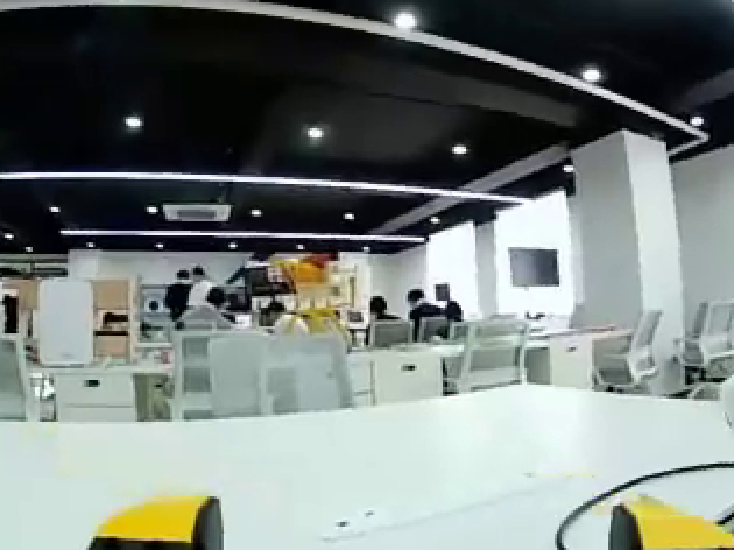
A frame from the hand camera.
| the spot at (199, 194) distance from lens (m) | 5.12 |
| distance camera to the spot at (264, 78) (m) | 3.61 |
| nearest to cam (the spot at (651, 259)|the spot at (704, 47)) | spot at (704, 47) |
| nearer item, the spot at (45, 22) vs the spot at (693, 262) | spot at (45, 22) |
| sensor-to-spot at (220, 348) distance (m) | 1.44 |
